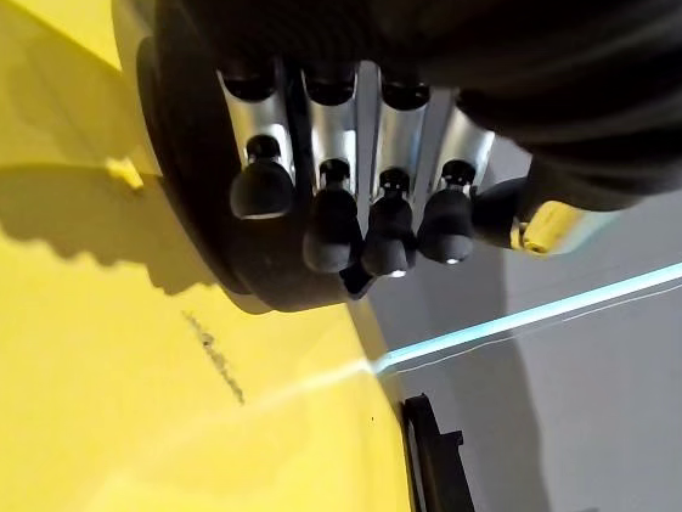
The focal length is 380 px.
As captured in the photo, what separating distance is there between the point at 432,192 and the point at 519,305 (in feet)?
2.742

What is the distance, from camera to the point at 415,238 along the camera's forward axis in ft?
0.347

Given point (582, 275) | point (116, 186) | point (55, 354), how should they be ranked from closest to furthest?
point (55, 354), point (116, 186), point (582, 275)

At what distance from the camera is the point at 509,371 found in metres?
0.888

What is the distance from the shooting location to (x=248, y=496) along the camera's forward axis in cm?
11.1

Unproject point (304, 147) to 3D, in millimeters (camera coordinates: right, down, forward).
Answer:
(-10, -31, 111)

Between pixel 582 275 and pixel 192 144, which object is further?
pixel 582 275

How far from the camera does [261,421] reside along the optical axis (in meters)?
0.135

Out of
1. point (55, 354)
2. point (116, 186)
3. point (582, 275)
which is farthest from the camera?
point (582, 275)

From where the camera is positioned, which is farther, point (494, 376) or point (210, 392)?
point (494, 376)

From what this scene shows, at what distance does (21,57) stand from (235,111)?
5.3 cm

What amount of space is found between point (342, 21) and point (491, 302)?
2.824 ft

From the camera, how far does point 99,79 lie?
0.393 feet

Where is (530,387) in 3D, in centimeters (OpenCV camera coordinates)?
(46.6, 32.3, 90.0)

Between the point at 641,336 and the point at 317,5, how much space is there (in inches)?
42.07

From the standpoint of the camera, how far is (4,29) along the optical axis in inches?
3.59

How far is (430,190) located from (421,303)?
0.761 meters

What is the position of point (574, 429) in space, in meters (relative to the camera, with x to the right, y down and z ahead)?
(0.601, 0.448, 0.935)

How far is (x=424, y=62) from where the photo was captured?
59mm

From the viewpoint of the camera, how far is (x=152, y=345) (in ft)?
0.319

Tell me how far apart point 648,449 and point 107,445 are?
1304 mm

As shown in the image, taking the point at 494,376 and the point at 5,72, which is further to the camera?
the point at 494,376

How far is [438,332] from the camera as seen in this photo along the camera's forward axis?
0.865 m
